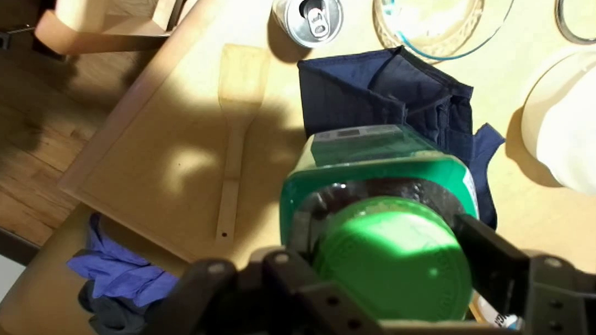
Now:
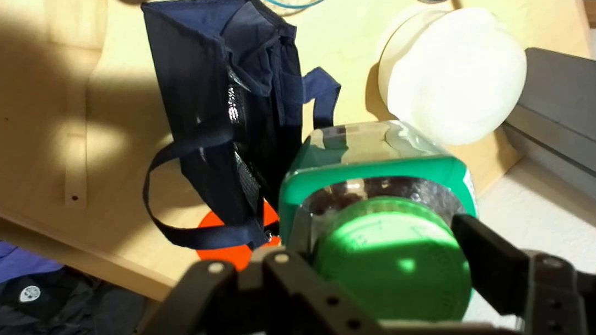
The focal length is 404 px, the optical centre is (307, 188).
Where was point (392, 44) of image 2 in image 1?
[541, 88]
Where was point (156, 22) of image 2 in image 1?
[312, 78]
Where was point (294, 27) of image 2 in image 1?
[470, 88]
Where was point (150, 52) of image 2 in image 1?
[301, 104]
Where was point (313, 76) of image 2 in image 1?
[482, 133]
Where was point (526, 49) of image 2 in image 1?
out of view
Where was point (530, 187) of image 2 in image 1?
out of view
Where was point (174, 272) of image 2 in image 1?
hidden
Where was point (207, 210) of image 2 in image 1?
hidden
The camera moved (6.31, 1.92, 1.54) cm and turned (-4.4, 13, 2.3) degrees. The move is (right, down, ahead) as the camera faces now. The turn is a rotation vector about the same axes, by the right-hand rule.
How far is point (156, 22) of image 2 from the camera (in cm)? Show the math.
Match in image 1: (312, 78)
Lens distortion: small
Corrected for the turn = (312, 78) rotated by (4.4, -13, -2.3) degrees = (213, 42)
Shift in x = 213 − 156 = 57 px
Pixels from centre = 213 − 307 = -94 px
Depth = (focal length × move right − pixels from centre × move ahead) ÷ shift = (404 × 6.31 − (-94) × 1.54) ÷ 57 = (2549.24 − (-144.76)) ÷ 57 = 2694 ÷ 57 = 47.3 cm
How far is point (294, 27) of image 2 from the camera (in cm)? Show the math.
Match in image 1: (470, 88)
Lens distortion: small
Corrected for the turn = (470, 88) rotated by (4.4, -13, -2.3) degrees = (369, 57)
Shift in x = 369 − 294 = 75 px
Pixels from centre = 369 − 307 = 62 px
Depth = (focal length × move right − pixels from centre × move ahead) ÷ shift = (404 × 6.31 − 62 × 1.54) ÷ 75 = (2549.24 − 95.48) ÷ 75 = 2453.76 ÷ 75 = 32.7 cm
